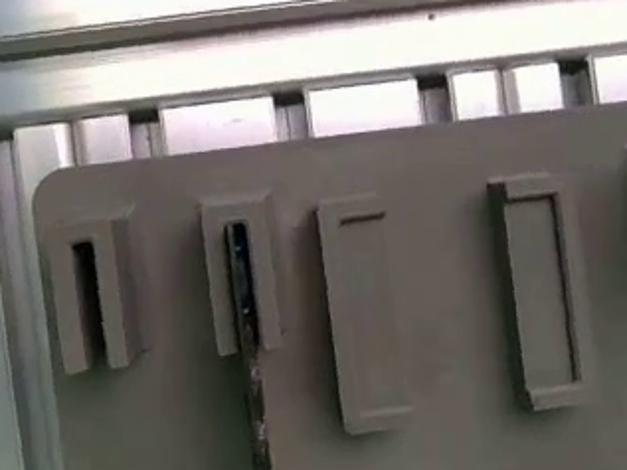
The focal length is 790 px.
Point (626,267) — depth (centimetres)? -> 21.6 cm
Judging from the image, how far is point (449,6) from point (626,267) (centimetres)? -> 8.6 cm
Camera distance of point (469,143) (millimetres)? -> 210 mm
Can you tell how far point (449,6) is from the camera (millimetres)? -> 222 mm
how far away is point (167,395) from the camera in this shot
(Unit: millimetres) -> 205 mm
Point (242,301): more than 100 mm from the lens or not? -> yes
